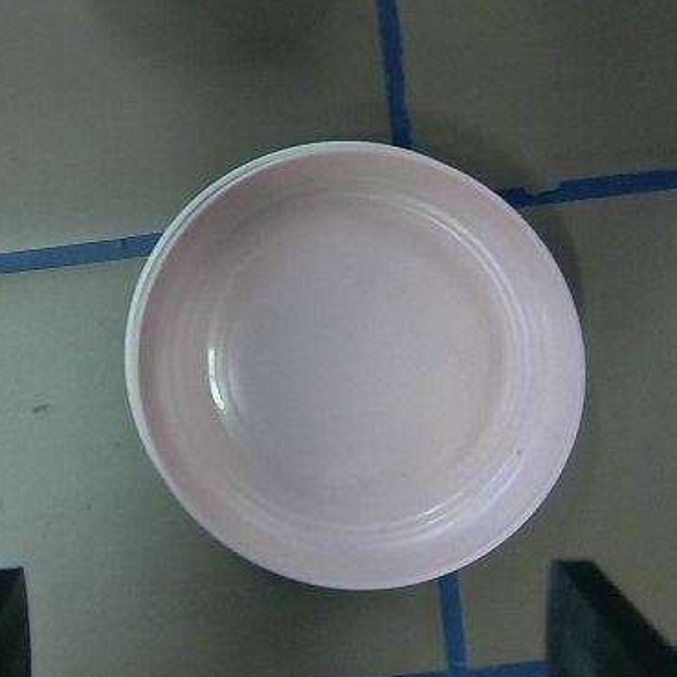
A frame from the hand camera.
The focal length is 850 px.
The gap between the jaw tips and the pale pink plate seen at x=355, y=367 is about 277 millimetres.
